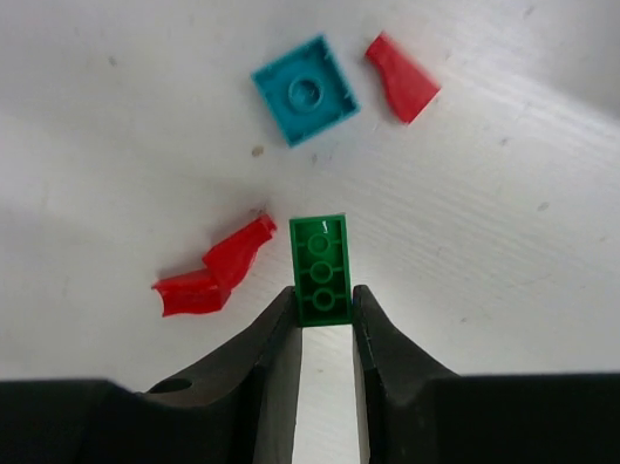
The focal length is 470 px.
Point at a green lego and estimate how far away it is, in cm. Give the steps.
Location: (317, 238)
Endpoints: (317, 216), (325, 325)
Apparent size = √((325 - 317)² + (325 - 216)²) = 109 px
True size ≈ 3.1 cm
Distance = focal length · true size / apparent size = 470 · 3.1 / 109 = 13.4 cm
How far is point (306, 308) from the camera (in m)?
0.132
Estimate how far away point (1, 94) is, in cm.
19.6
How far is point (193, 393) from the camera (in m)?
0.069
